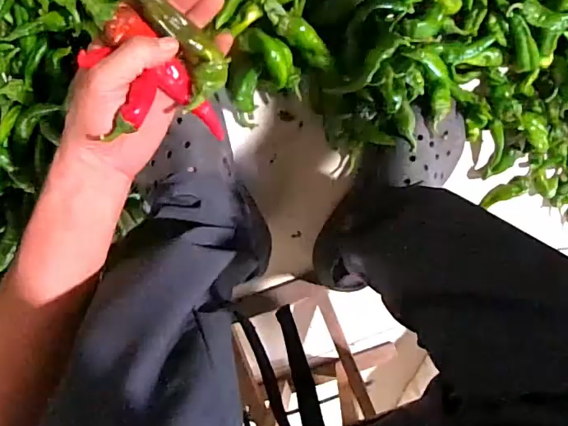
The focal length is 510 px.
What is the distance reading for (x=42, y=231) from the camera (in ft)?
1.060

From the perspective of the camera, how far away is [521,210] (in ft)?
2.158

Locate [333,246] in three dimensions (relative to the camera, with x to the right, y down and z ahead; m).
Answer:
(0.056, 0.038, 0.579)

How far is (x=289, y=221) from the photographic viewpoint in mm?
616

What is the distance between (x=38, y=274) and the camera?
0.320 metres

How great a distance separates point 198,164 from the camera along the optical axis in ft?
1.594

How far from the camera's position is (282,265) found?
652mm

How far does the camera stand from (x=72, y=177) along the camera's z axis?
330 millimetres

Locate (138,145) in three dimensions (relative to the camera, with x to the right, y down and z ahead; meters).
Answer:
(-0.107, -0.048, 0.361)

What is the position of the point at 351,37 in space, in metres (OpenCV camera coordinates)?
(0.062, -0.159, 0.437)

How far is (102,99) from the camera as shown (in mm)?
316

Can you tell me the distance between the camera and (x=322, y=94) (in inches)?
19.10
